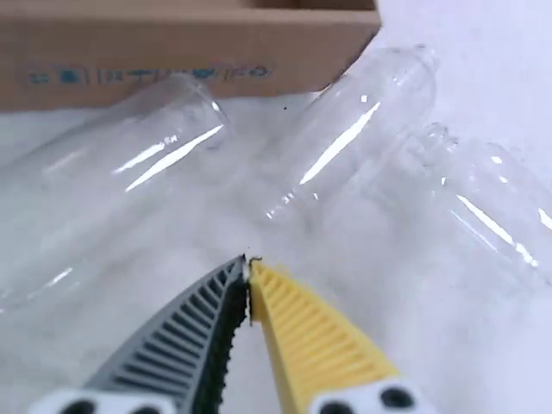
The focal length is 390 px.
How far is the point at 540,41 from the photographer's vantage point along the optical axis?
23.5cm

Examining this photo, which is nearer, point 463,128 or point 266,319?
point 266,319

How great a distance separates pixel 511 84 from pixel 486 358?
14.8 cm

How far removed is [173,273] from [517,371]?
0.567 feet

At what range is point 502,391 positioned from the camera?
7.36 inches

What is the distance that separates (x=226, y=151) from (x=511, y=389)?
6.96 inches

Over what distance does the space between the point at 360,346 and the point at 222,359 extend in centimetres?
3.4

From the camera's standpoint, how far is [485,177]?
0.202 meters

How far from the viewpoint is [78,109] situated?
0.150 m

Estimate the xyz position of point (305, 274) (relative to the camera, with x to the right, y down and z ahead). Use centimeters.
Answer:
(1.5, 3.0, 16.3)

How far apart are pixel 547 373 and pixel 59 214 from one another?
0.779ft

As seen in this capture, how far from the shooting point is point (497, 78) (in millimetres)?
216

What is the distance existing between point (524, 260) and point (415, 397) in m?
0.166

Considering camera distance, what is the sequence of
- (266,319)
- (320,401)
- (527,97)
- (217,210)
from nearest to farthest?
(320,401) → (266,319) → (217,210) → (527,97)

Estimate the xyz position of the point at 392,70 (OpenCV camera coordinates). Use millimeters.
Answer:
(59, -63, 187)

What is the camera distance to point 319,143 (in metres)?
0.169

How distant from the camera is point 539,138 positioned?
0.726 feet

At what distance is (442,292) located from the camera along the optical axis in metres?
0.183

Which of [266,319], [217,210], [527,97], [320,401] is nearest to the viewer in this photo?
[320,401]

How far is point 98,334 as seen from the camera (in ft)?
0.444

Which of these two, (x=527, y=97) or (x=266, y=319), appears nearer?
(x=266, y=319)

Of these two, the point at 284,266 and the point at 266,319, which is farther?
the point at 284,266

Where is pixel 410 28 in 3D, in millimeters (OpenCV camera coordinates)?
(72, -89, 200)
